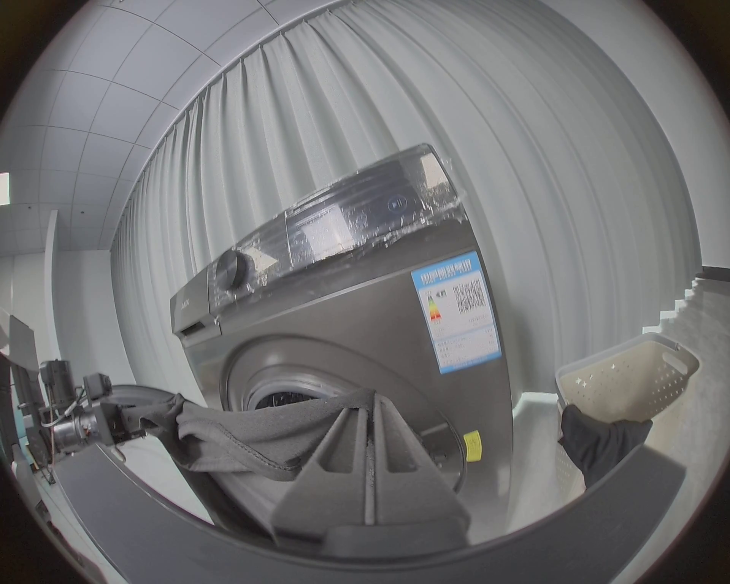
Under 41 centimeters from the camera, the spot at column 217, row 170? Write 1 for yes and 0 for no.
0
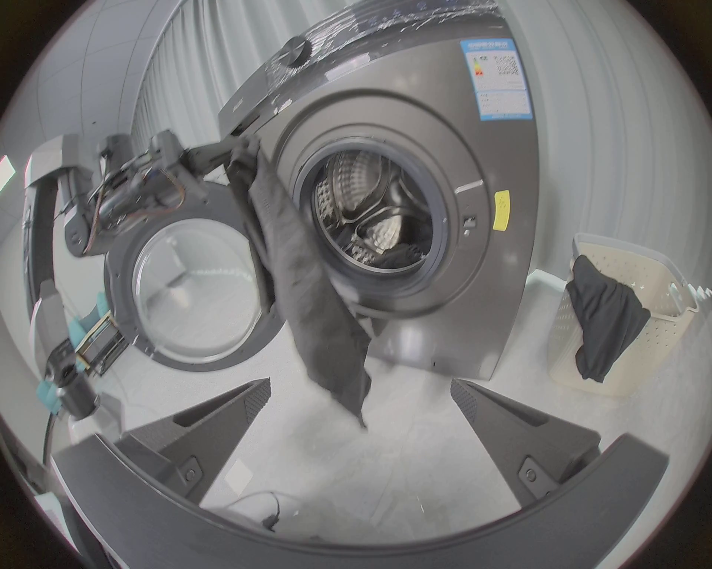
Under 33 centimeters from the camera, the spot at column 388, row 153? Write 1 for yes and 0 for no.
1
